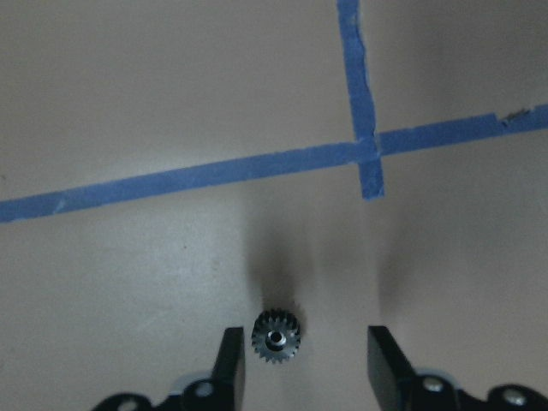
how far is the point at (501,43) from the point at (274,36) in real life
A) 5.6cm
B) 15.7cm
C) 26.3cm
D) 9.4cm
D)

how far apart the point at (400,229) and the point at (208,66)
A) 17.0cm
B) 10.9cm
B)

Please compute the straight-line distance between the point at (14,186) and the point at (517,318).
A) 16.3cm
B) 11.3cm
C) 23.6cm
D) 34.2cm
C)

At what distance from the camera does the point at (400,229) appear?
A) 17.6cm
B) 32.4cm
A)

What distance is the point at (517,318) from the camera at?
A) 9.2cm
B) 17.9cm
B)

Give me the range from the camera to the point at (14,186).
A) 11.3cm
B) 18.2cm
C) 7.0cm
B)

